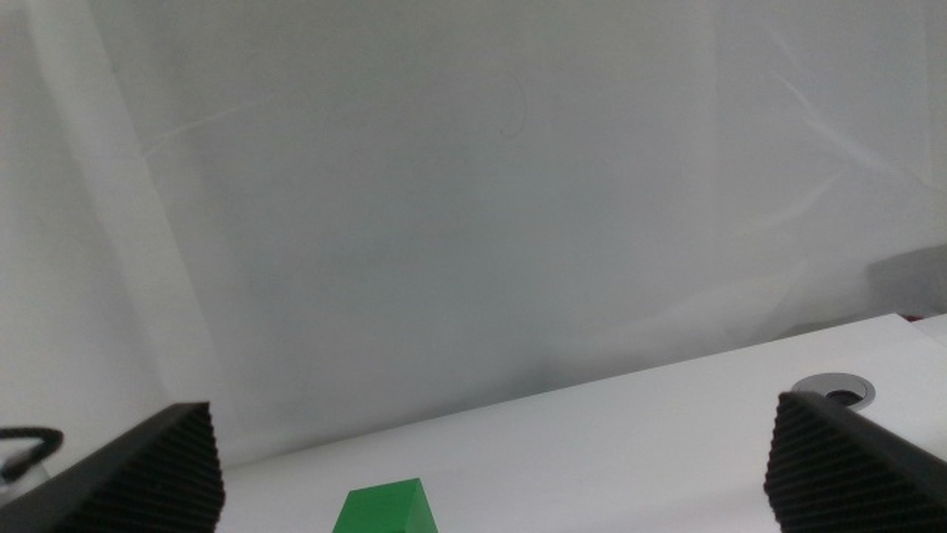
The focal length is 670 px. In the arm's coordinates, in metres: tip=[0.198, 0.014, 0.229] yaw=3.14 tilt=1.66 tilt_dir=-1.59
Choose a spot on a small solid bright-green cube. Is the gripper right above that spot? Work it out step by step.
Small solid bright-green cube: pixel (386, 508)
Where the gripper would land: below the picture
Offset right in the picture ≈ -0.104 m
Offset up in the picture ≈ 0.256 m
Picture right, in the arm's axes = (cos(yaw), sin(yaw)) = (cos(3.14), sin(3.14)) = (-1.000, 0.002)
Picture up, in the arm's axes = (-sin(yaw), cos(yaw)) = (-0.002, -1.000)
Move = offset right × picture right + offset up × picture up = -0.104 × (-1.000, 0.002) + 0.256 × (-0.002, -1.000) = (0.103, -0.256) m
New position = tip + move = (0.198, 0.014) + (0.103, -0.256) = (0.301, -0.242) m
Length of the move = √(0.103² + (-0.256)²) = 0.276 m
Lined up (within 0.02 m)? 0.276 ≥ 0.02, so no
